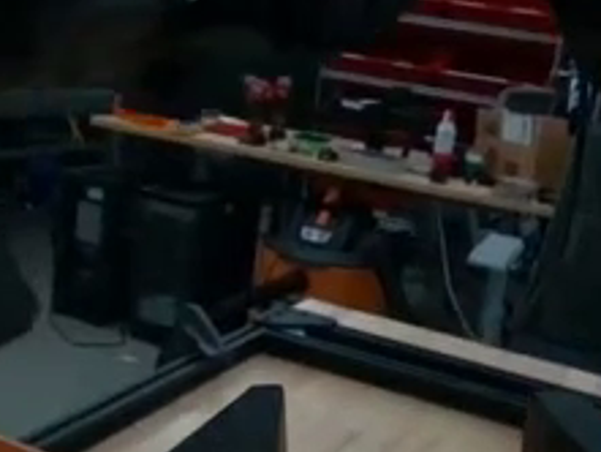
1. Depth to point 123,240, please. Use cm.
323.3cm
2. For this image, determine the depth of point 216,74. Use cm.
31.4cm
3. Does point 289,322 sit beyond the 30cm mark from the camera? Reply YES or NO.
YES
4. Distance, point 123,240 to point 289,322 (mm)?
2496mm
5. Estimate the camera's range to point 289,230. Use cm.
318.3cm
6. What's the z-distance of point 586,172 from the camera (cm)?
215.8cm
